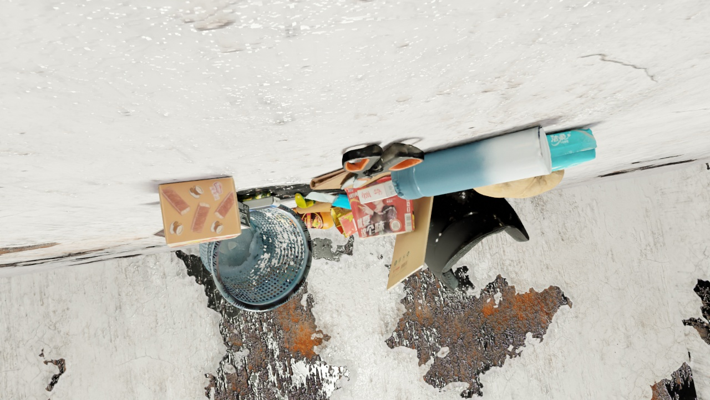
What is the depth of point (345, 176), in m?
0.79
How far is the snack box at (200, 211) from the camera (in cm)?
68.8
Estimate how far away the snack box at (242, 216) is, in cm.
84.7
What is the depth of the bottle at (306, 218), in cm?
131.6
